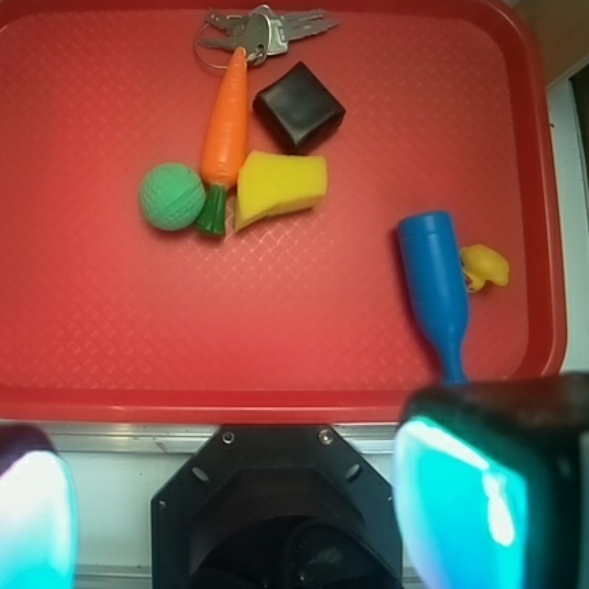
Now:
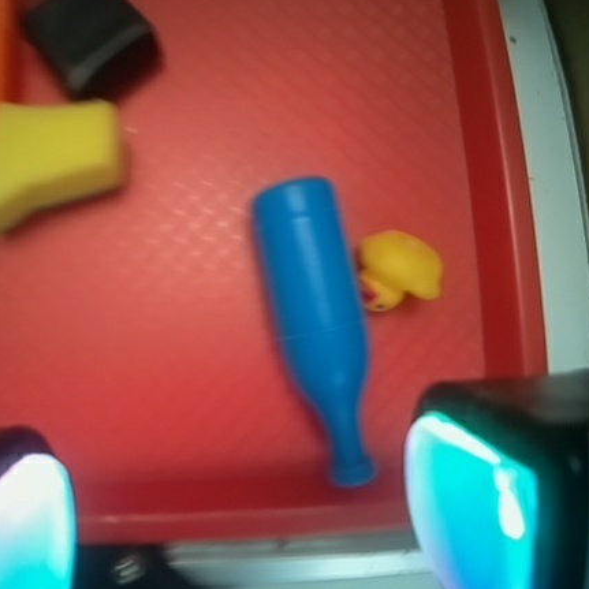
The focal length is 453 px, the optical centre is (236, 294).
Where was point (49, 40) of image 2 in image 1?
[280, 113]
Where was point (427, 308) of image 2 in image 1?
[496, 291]
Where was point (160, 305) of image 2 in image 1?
[336, 281]
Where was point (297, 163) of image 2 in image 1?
[420, 198]
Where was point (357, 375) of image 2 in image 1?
[461, 326]
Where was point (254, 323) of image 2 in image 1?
[393, 295]
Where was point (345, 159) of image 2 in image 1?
[449, 197]
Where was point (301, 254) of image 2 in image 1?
[432, 254]
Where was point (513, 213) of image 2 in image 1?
[550, 238]
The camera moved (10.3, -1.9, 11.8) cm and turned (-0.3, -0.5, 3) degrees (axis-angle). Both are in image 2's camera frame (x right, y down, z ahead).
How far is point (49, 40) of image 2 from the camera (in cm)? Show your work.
Match in image 1: (280, 113)
Lens distortion: too large to triangulate
Depth ≈ 18.0 cm
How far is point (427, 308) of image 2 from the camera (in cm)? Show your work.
Match in image 1: (496, 291)
Lens distortion: too large to triangulate
Depth ≈ 19.4 cm
